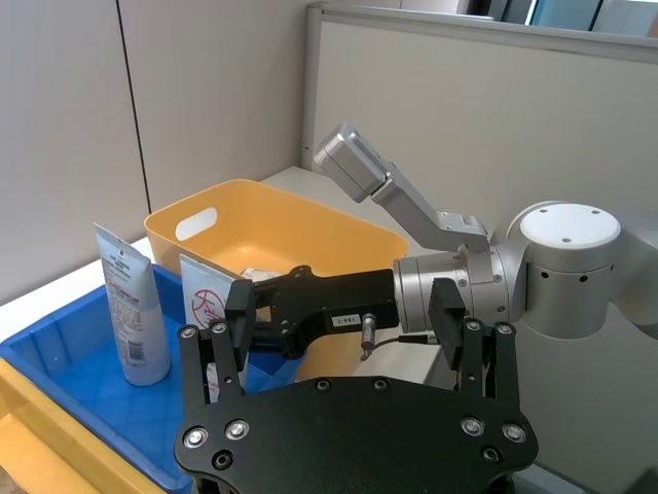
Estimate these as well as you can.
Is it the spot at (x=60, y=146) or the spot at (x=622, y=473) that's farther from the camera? The spot at (x=622, y=473).
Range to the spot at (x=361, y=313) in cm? Roughly 28.4 cm.
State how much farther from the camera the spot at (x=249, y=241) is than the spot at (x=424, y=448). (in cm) Roughly 57.4 cm.
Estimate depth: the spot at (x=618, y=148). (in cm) Roughly 72.6 cm.
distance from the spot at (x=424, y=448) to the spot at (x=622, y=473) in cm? Roughly 127.7 cm.
